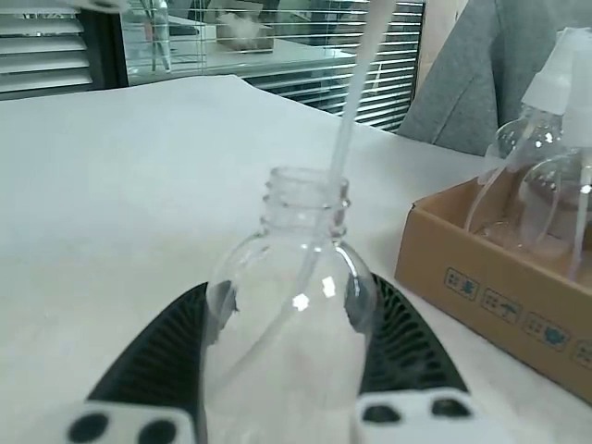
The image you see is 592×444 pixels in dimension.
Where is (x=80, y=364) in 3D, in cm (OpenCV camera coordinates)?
(-10.7, 6.8, 20.0)

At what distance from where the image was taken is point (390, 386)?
86 millimetres

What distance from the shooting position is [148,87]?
0.693 meters

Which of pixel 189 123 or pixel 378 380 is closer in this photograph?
pixel 378 380

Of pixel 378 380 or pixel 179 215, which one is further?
pixel 179 215

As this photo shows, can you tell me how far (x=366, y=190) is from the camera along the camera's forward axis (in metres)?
0.393

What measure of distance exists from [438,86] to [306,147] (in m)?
0.158

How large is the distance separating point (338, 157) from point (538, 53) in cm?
20.0

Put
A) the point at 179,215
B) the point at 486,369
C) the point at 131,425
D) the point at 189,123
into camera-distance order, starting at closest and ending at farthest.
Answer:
the point at 131,425 → the point at 486,369 → the point at 179,215 → the point at 189,123

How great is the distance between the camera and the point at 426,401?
0.080 meters

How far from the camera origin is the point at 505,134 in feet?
0.821

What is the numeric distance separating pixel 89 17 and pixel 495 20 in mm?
548

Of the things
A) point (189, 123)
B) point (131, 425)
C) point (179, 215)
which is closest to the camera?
point (131, 425)

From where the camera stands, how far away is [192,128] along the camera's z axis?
522 mm

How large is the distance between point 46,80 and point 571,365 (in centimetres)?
69.2

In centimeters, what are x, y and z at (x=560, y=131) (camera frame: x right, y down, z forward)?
(13.7, -4.8, 22.3)

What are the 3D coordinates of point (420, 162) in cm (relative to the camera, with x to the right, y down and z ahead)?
(12.9, -6.6, 46.2)

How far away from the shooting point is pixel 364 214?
1.152 ft

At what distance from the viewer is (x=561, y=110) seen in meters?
0.218

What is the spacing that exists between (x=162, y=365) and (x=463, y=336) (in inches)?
7.22

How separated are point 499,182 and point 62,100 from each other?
0.586m

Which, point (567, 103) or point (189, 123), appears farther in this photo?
point (189, 123)

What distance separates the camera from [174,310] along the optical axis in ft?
0.394
